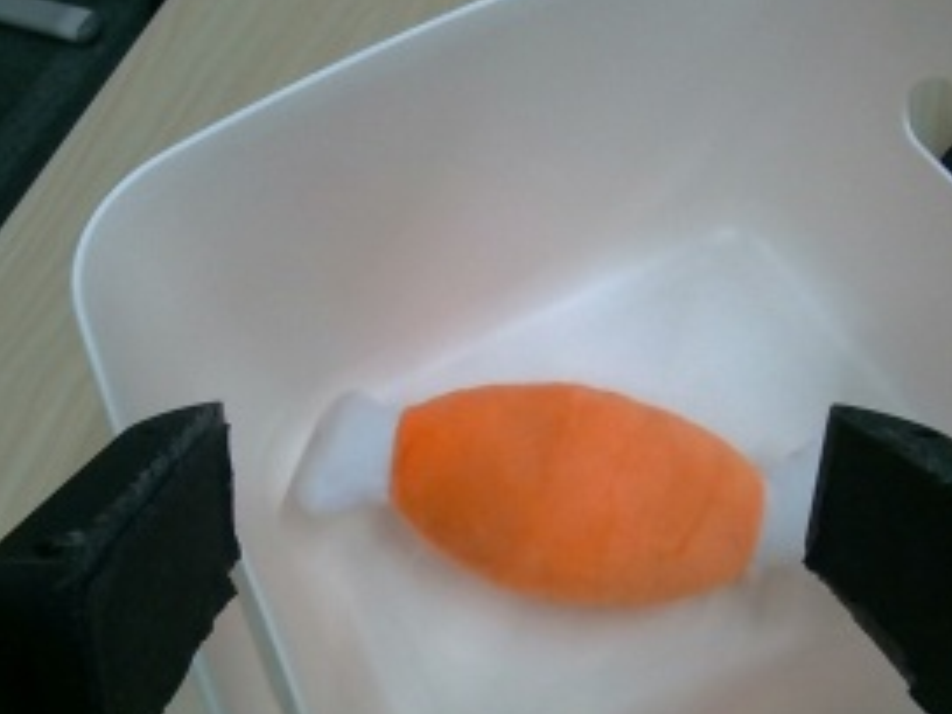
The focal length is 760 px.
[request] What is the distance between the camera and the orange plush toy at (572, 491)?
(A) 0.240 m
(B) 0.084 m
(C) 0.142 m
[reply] A
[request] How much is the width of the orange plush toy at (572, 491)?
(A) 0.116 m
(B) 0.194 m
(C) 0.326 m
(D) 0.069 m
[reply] D
